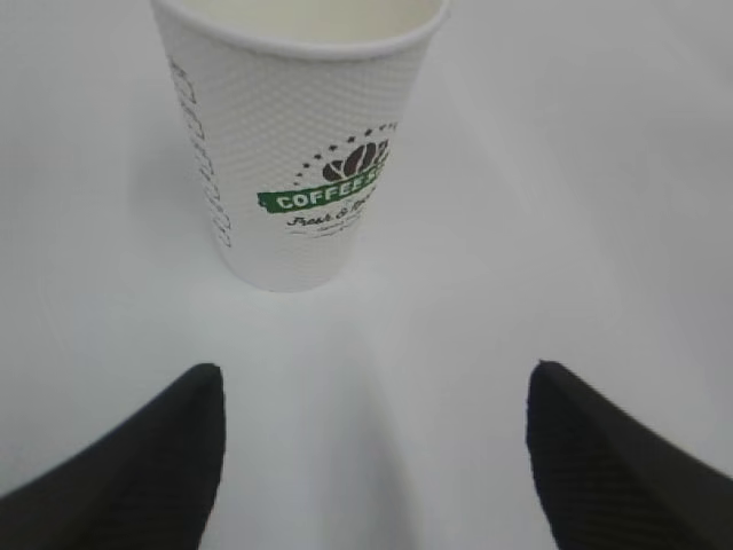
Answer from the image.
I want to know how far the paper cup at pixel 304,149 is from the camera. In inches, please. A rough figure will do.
about 6 inches
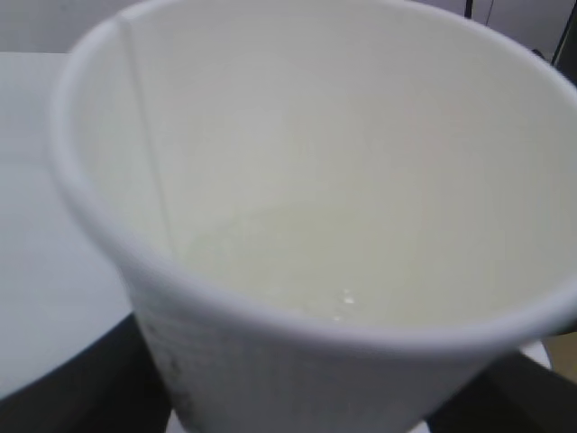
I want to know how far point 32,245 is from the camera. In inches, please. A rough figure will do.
about 11 inches
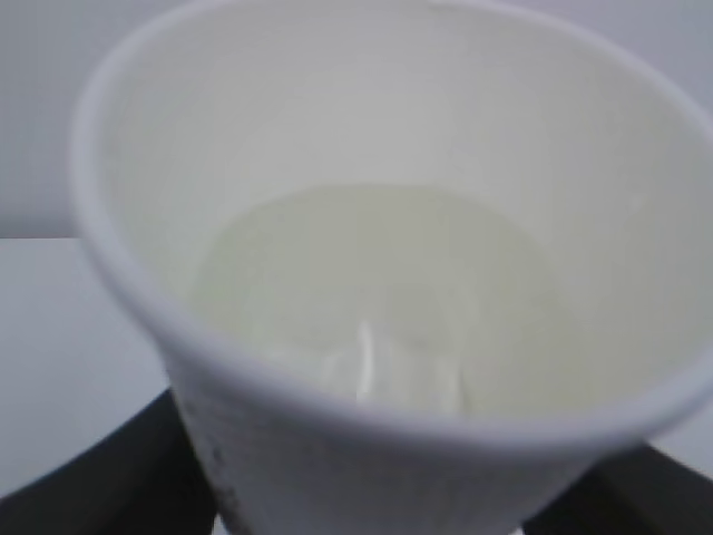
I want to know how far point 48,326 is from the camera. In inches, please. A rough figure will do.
about 12 inches
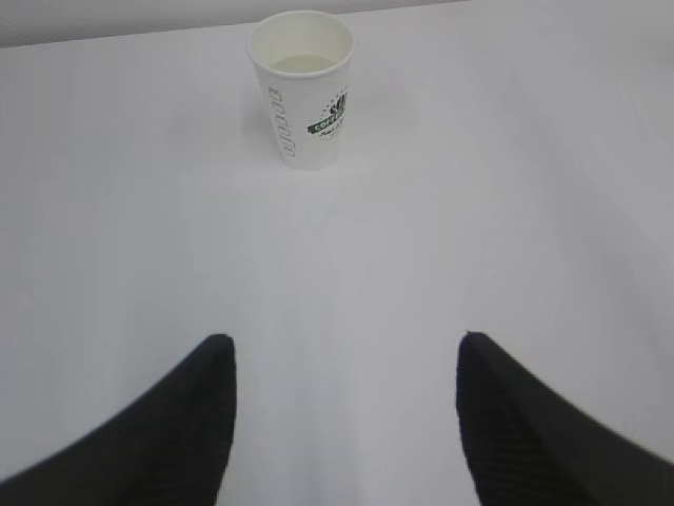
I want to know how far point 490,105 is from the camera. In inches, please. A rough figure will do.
about 21 inches
